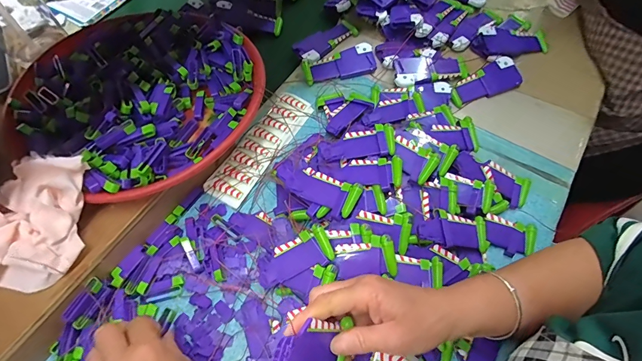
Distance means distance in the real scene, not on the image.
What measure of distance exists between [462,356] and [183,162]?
0.379 metres

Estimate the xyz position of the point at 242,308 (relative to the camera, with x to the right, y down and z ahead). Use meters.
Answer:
(-0.089, 0.145, 0.401)

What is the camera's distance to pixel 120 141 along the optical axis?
412mm

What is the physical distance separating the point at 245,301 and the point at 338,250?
122 mm

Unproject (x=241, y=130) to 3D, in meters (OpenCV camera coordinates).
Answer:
(-0.096, -0.060, 0.426)

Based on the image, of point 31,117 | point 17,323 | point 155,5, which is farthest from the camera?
point 155,5

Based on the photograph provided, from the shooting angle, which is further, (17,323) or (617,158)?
(617,158)

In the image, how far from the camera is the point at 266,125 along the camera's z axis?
52.2cm

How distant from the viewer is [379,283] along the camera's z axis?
295 mm

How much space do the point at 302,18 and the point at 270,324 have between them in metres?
0.532

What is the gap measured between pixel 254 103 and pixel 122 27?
240 millimetres

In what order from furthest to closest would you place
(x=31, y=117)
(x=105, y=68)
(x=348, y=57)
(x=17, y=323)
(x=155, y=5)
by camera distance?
1. (x=155, y=5)
2. (x=348, y=57)
3. (x=105, y=68)
4. (x=31, y=117)
5. (x=17, y=323)

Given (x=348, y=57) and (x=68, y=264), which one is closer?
(x=68, y=264)

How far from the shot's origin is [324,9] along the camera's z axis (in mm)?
666

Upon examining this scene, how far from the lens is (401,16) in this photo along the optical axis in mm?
610

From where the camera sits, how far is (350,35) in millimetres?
630

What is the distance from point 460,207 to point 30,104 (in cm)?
54.0

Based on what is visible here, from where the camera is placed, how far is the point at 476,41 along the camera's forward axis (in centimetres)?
59.3

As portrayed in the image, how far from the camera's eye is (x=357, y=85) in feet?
1.855

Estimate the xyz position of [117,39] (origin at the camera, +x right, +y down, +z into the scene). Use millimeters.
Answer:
(-280, -195, 486)

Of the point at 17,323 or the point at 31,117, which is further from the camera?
the point at 31,117

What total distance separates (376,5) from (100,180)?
49.1 cm

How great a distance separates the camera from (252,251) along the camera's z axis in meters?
0.435
